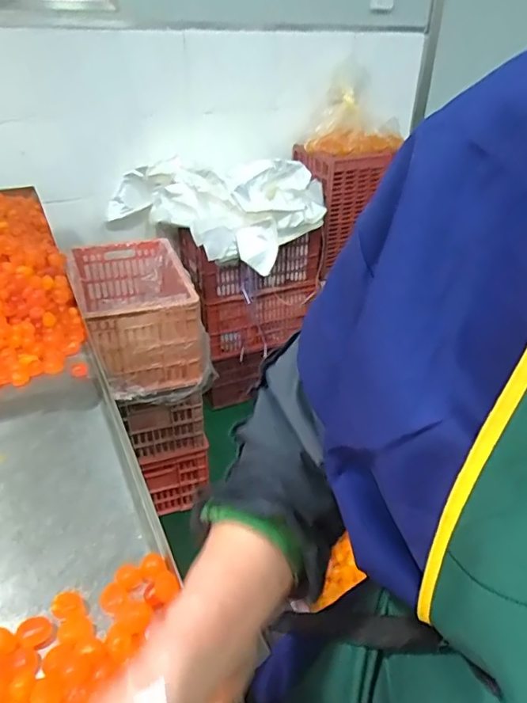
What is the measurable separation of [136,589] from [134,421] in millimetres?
906

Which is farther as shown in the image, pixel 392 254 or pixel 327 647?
pixel 327 647

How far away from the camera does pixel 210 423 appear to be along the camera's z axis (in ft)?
6.673

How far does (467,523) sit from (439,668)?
17.0 centimetres

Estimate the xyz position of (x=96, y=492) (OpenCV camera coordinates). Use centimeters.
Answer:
(-19.3, 16.3, 58.6)

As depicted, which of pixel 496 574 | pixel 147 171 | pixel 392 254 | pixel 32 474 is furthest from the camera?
pixel 147 171

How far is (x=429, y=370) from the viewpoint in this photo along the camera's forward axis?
0.788 feet

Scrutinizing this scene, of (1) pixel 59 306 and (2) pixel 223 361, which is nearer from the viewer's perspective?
(1) pixel 59 306

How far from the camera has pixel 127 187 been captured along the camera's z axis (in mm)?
1682

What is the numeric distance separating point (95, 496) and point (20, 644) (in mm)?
169

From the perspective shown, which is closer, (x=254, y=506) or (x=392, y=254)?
(x=392, y=254)

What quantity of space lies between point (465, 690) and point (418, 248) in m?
0.274

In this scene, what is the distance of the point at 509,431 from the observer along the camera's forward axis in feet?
0.682

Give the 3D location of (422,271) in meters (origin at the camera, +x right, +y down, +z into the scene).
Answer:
(0.077, -0.038, 0.244)

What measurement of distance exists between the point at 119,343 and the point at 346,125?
1152 millimetres

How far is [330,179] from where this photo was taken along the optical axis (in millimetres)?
1753

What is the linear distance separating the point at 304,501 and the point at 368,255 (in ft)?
0.587

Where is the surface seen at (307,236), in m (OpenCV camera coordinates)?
(0.155, -0.405, 1.782)

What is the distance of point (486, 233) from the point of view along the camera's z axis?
0.226 meters

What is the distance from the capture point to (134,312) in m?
1.187

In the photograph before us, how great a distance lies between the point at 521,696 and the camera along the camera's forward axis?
239 millimetres

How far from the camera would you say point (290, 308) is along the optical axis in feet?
6.422

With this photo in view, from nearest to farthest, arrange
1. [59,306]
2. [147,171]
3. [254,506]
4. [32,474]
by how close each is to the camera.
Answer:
[254,506] → [32,474] → [59,306] → [147,171]
